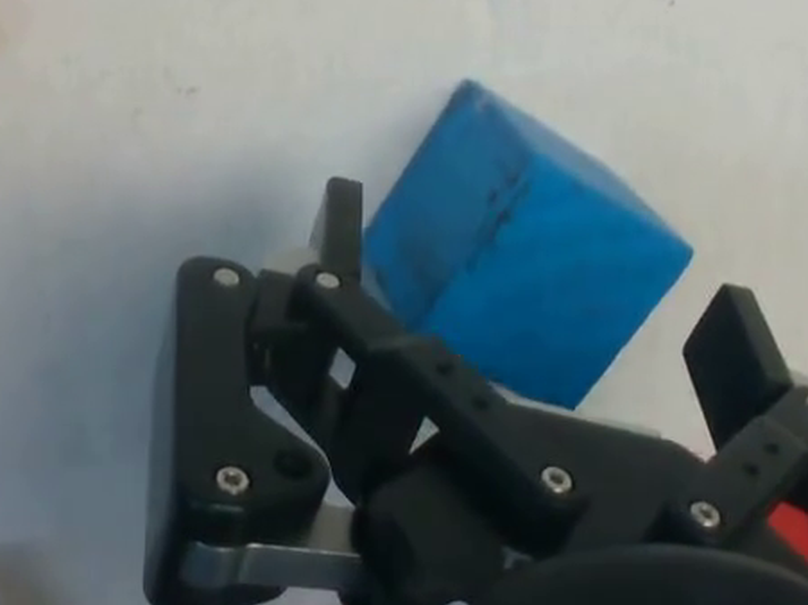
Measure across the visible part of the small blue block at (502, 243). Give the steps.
Physical size ≈ 6.9 cm
Endpoints: (401, 176), (635, 332)
Size in pixels = √((635 − 401)² + (332 − 176)²) = 281 px
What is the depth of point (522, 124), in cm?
24.3
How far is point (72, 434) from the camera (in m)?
0.29
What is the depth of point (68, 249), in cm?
26.2
